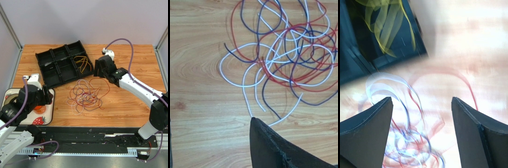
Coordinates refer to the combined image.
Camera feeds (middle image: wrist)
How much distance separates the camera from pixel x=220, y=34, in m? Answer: about 0.380m
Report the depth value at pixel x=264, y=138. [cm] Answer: about 11.3cm
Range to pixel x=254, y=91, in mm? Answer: about 393mm
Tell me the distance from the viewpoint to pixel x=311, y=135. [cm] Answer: about 42.8cm
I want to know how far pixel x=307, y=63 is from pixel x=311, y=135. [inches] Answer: about 4.6in
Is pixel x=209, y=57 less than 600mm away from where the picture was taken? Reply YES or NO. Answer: YES
